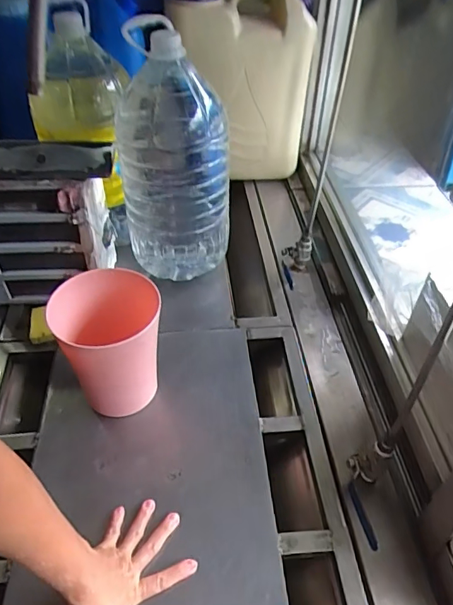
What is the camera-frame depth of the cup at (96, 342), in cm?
69.8
